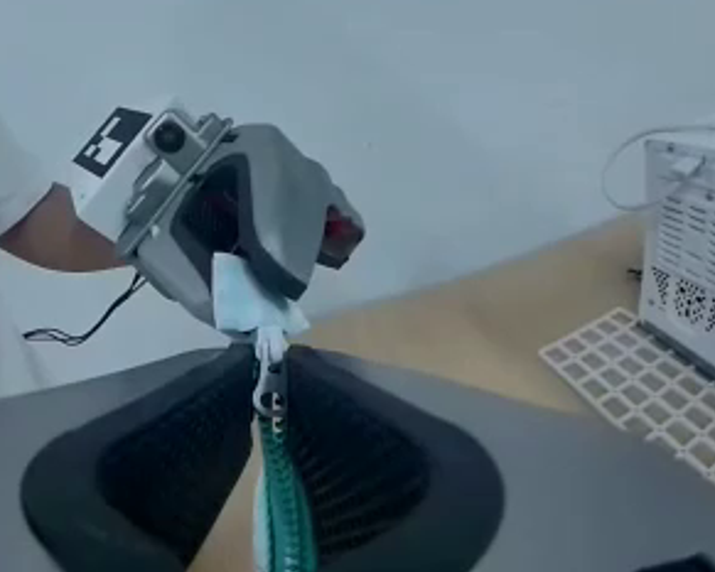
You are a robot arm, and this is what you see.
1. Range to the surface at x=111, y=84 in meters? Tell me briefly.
Roughly 0.535 meters.
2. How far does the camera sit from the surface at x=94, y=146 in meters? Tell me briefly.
Estimated at 0.187 meters.
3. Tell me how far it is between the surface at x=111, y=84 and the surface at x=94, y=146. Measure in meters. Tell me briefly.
That's roughly 0.543 meters.
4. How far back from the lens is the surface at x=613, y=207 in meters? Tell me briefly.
Close to 0.898 meters.
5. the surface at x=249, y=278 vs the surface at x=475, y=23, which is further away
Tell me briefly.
The surface at x=475, y=23 sits farther back.
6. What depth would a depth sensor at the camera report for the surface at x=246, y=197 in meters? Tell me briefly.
The camera is 0.133 meters from the surface at x=246, y=197.
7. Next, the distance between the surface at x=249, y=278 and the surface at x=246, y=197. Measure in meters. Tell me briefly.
Estimated: 0.034 meters.
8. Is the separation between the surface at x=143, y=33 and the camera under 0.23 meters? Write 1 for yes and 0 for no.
0
